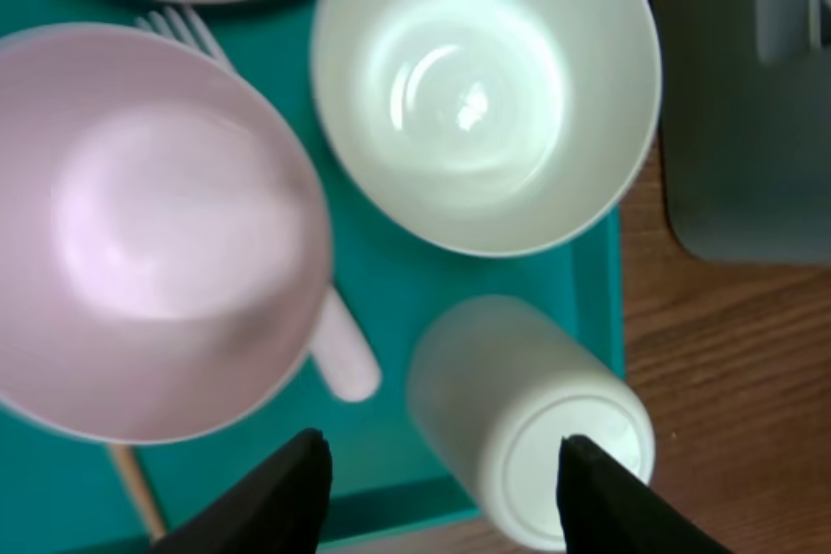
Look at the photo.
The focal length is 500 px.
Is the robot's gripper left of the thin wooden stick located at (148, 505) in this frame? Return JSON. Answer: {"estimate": false}
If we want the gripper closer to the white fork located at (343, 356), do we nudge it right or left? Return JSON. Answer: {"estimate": "left"}
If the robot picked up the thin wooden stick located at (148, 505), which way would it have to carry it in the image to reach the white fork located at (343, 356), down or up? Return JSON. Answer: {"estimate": "up"}
